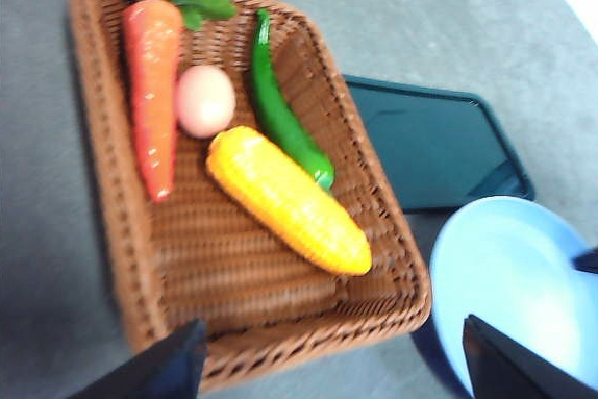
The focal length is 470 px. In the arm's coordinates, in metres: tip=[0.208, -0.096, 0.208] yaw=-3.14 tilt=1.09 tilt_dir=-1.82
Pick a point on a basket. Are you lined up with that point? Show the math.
Basket: at (141, 309)
Going straight down, the gripper lands: below the picture
Offset right in the picture: about -0.045 m
Offset up in the picture: about 0.054 m
Picture right, in the arm's axes = (cos(yaw), sin(yaw)) = (cos(-3.14), sin(-3.14)) = (-1.000, -0.002)
Picture up, in the arm's axes = (-sin(yaw), cos(yaw)) = (0.002, -1.000)
Move = offset right * picture right + offset up * picture up = -0.045 * (-1.000, -0.002) + 0.054 * (0.002, -1.000) = (0.045, -0.054) m
New position = tip + move = (0.208, -0.096) + (0.045, -0.054) = (0.253, -0.150) m
Distance to move = sqrt(0.045^2 + (-0.054)^2) = 0.070 m
Lined up (within 0.02 m)? 0.070 >= 0.02, so no
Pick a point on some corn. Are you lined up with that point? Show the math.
Corn: at (289, 200)
Going straight down, the gripper lands: below the picture
Offset right in the picture: about 0.025 m
Offset up in the picture: about 0.152 m
Picture right, in the arm's axes = (cos(yaw), sin(yaw)) = (cos(-3.14), sin(-3.14)) = (-1.000, -0.002)
Picture up, in the arm's axes = (-sin(yaw), cos(yaw)) = (0.002, -1.000)
Move = offset right * picture right + offset up * picture up = 0.025 * (-1.000, -0.002) + 0.152 * (0.002, -1.000) = (-0.025, -0.152) m
New position = tip + move = (0.208, -0.096) + (-0.025, -0.152) = (0.183, -0.248) m
Distance to move = sqrt((-0.025)^2 + (-0.152)^2) = 0.154 m
Lined up (within 0.02 m)? 0.154 >= 0.02, so no
